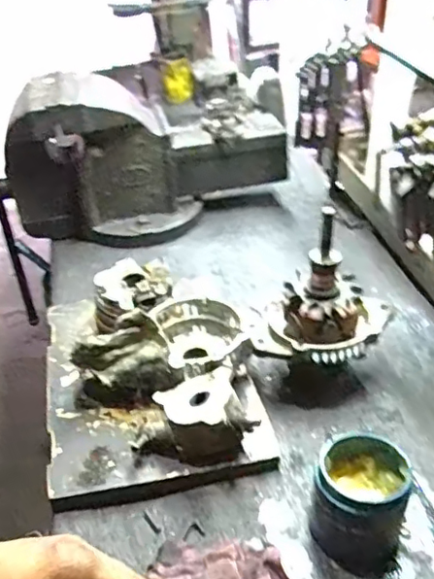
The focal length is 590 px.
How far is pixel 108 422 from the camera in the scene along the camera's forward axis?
2.452 ft

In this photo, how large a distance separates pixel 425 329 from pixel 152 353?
17.27 inches

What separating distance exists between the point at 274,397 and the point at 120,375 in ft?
0.694

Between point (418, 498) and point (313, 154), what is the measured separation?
2.386 feet

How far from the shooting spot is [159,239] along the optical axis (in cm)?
115.8

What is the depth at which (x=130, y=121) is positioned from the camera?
1056 mm

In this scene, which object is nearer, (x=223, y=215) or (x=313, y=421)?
(x=313, y=421)

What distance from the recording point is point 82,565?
1.020 feet

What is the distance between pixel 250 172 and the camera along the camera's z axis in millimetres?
1213

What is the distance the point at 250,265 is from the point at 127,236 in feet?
0.810

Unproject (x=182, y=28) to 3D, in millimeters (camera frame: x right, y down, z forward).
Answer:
(-104, -718, 1749)

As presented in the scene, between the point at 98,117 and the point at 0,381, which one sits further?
the point at 0,381

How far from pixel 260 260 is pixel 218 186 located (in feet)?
0.688

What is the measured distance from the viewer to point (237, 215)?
4.018 ft

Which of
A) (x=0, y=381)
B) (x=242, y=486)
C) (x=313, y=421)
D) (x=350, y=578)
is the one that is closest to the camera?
(x=350, y=578)

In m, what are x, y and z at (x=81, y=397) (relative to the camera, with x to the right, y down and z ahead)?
(-0.186, 0.148, 0.784)

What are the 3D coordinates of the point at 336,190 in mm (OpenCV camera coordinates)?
(239, -195, 1266)

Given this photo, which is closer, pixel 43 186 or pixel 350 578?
pixel 350 578

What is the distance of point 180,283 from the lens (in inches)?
40.76

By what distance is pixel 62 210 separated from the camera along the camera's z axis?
1171 millimetres

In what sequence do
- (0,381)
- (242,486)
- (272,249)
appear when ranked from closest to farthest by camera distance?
(242,486), (272,249), (0,381)

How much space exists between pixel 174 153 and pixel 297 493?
0.687 m

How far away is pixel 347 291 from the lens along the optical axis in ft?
2.497
